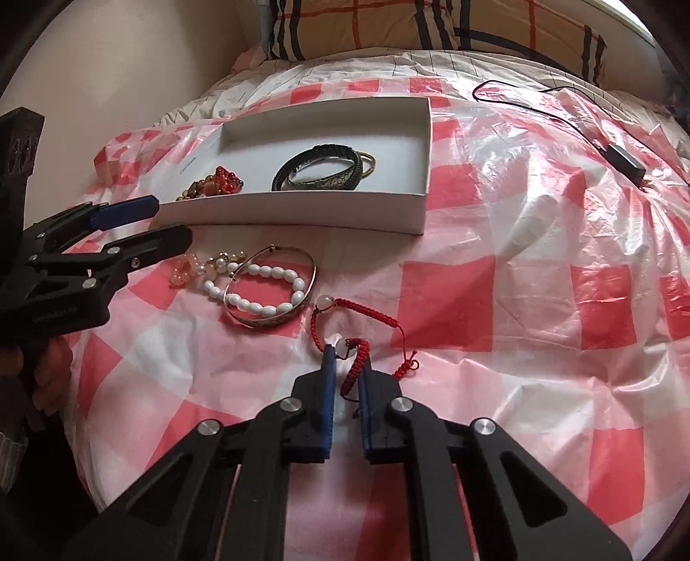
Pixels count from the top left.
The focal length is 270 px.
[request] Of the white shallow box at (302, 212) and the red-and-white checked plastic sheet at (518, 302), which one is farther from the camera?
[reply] the white shallow box
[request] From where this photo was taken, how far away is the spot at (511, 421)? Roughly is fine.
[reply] 9 centimetres
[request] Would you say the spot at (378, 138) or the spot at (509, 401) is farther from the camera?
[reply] the spot at (378, 138)
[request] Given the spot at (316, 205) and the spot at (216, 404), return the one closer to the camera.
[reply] the spot at (216, 404)
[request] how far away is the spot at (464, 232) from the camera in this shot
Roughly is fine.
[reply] 16 centimetres
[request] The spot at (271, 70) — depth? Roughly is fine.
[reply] 66 centimetres
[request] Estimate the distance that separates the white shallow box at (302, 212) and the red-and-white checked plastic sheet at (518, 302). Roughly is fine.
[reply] 15 centimetres
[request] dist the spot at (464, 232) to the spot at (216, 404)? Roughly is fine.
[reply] 18 centimetres
